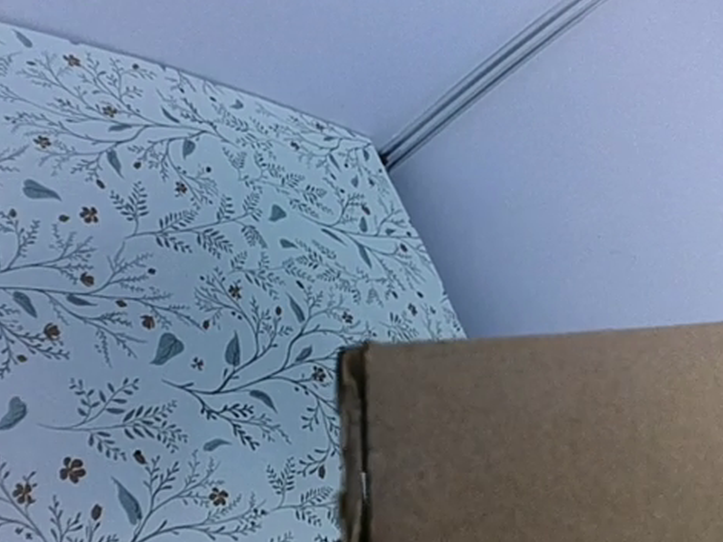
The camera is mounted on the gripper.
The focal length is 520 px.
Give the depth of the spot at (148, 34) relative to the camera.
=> It's roughly 50.5cm from the lens.
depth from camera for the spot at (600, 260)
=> Roughly 65.5cm from the viewpoint.
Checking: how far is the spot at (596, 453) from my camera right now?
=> That's 6.9cm.
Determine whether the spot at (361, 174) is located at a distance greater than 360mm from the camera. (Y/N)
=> Y
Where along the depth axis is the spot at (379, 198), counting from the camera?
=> 74.1cm from the camera.
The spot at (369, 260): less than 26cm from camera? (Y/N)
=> N
